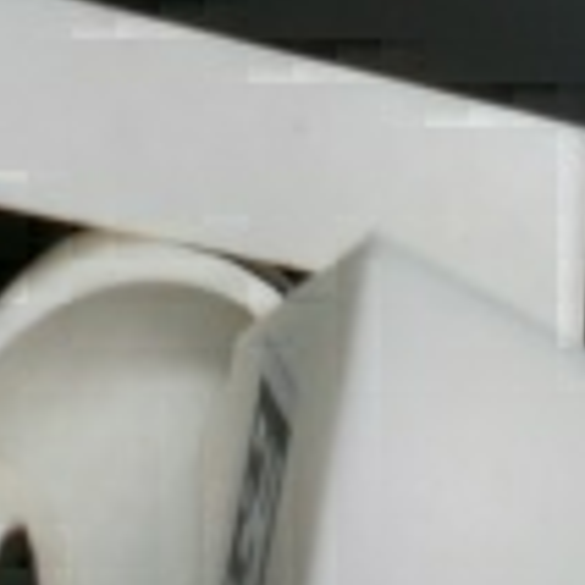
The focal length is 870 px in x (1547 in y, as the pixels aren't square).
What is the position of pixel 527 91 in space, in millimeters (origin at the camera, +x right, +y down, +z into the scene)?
(50, -24, 182)

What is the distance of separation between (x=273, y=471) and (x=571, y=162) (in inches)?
3.20

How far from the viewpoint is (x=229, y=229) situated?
0.15 meters

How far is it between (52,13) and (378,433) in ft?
0.27

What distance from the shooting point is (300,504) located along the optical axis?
3.47 inches

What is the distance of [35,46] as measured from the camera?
141 millimetres

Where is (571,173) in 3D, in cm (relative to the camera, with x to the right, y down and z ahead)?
(5.0, -1.2, 15.4)

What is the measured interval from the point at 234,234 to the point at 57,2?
3.5 cm

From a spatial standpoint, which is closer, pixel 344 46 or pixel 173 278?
pixel 173 278

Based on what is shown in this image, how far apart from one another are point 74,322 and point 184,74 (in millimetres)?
36

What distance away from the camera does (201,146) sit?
0.476ft

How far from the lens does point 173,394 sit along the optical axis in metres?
0.17

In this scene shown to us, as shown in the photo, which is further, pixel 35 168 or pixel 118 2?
pixel 118 2

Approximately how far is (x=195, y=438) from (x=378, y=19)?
6.0 centimetres

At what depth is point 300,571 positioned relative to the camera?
8.5cm

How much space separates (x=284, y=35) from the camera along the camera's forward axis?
0.17m

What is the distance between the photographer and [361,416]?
0.08m

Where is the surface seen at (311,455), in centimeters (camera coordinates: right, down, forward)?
(0.2, 0.9, 8.7)

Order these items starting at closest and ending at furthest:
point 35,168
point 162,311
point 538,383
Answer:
point 538,383, point 35,168, point 162,311

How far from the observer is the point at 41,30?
141 mm

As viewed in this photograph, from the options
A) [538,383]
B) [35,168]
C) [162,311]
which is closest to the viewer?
[538,383]

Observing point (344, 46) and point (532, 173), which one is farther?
point (344, 46)

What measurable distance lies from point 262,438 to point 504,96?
0.10m
